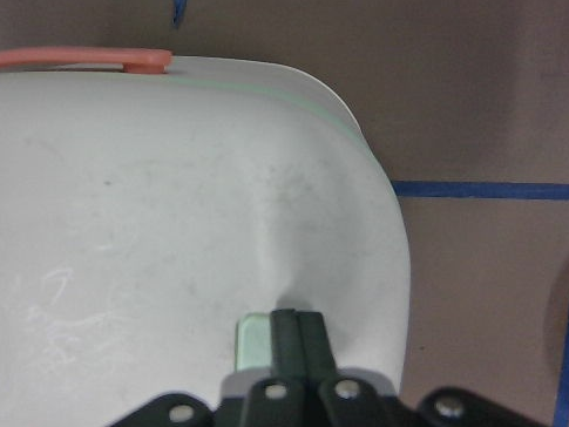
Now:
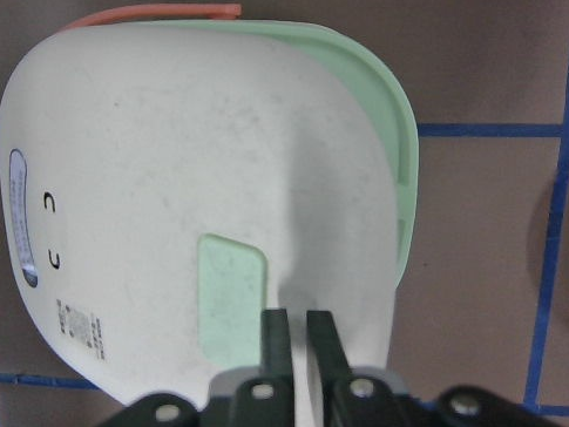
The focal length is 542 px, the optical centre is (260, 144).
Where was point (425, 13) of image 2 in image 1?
[421, 49]
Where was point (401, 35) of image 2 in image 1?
[392, 75]
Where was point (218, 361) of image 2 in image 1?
out of view
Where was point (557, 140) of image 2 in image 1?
out of view
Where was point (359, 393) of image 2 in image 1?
on the gripper
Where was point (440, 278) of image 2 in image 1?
[439, 365]
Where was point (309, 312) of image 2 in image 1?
on the gripper
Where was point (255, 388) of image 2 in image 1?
on the gripper
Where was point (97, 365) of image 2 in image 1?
out of view
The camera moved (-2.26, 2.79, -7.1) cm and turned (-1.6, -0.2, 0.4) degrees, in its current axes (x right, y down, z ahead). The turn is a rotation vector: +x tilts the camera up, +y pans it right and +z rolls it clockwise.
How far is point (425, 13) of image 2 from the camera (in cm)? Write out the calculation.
Match in image 1: (421, 49)
Lens distortion: small
Corrected for the turn = (421, 49) rotated by (1.6, 0.2, -0.4) degrees = (423, 32)
Disparity in y = 32 - 13 = 19 px
Pixels from centre = 32 - 144 = -112 px
Depth = (focal length * move down - pixels from centre * move ahead) / disparity = (542 * 2.79 - (-112) * (-7.1)) / 19 = (1512.18 - 795.2) / 19 = 716.98 / 19 = 37.7 cm
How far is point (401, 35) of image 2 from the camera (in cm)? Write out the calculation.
Match in image 1: (392, 75)
Lens distortion: small
Corrected for the turn = (392, 75) rotated by (1.6, 0.2, -0.4) degrees = (394, 59)
Disparity in y = 59 - 35 = 24 px
Pixels from centre = 59 - 144 = -85 px
Depth = (focal length * move down - pixels from centre * move ahead) / disparity = (542 * 2.79 - (-85) * (-7.1)) / 24 = (1512.18 - 603.5) / 24 = 908.68 / 24 = 37.9 cm
